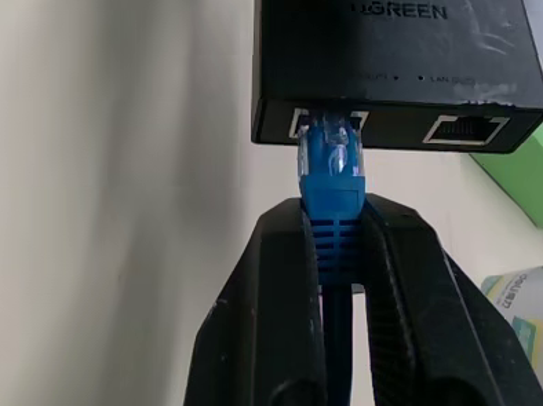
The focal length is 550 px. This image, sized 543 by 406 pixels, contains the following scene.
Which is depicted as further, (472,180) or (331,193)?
(472,180)

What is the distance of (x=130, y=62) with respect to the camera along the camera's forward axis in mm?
171

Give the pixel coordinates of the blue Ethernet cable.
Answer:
[332,180]

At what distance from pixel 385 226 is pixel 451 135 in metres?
0.033

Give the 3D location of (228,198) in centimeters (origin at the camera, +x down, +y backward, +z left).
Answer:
(-0.2, -18.9, 1.5)

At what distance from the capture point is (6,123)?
0.131 metres

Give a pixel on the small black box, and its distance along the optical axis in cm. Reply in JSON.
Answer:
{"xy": [394, 28], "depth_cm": 10.4}

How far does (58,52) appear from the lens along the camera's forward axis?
0.150 m

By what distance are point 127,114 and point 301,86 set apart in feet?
0.271

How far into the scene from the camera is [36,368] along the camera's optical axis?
11.9cm

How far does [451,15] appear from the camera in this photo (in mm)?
106

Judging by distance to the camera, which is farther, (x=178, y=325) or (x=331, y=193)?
(x=178, y=325)

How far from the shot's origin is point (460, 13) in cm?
10.6

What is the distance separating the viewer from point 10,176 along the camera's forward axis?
0.421 feet

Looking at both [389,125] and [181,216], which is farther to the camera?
[181,216]

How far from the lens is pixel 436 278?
70mm

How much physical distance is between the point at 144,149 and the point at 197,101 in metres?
0.036

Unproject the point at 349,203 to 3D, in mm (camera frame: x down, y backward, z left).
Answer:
(0, -94, -13)

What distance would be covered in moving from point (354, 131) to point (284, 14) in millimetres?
27
